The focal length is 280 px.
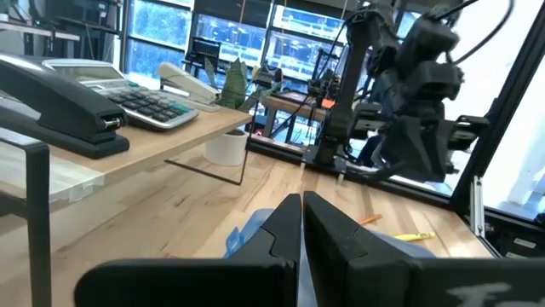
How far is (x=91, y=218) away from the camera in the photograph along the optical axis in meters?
0.37

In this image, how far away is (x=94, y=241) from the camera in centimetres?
33.0

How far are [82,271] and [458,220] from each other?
2.489 feet

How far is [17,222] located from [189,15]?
4.58 m

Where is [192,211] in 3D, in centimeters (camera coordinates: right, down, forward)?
(-13.3, 8.7, 44.1)

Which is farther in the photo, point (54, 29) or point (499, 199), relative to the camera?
point (499, 199)

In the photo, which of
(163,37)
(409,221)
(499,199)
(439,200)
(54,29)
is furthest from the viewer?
(163,37)

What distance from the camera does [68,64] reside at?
0.31 meters

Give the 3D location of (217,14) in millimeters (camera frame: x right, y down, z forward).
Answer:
(-868, -2141, 4131)

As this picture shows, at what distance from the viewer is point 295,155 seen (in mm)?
797

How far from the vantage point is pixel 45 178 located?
0.15 metres

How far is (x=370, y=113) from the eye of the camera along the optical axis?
0.38 meters

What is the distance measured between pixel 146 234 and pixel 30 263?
0.21 metres

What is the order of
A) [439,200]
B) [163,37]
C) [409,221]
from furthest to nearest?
1. [163,37]
2. [439,200]
3. [409,221]

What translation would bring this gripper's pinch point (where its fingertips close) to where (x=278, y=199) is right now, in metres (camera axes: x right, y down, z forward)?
(-0.004, 0.068, 0.441)

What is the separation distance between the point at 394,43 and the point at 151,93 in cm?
42.7

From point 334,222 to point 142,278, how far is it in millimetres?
54

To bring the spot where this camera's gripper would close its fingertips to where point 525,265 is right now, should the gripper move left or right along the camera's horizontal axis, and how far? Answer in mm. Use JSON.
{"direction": "right", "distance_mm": 22}

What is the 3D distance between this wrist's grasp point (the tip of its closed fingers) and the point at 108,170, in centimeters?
16.2

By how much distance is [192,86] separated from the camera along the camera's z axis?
1.508ft

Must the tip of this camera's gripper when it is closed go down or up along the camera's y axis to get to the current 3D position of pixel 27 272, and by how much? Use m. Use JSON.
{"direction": "down", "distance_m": 0.096}

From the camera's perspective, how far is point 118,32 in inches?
158.59

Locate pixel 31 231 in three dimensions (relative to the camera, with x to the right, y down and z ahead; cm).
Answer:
(-13.8, 4.3, 15.5)

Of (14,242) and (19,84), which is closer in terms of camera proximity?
(19,84)

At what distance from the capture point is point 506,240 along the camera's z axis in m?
0.70

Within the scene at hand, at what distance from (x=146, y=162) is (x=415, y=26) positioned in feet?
1.30

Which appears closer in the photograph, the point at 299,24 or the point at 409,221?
the point at 409,221
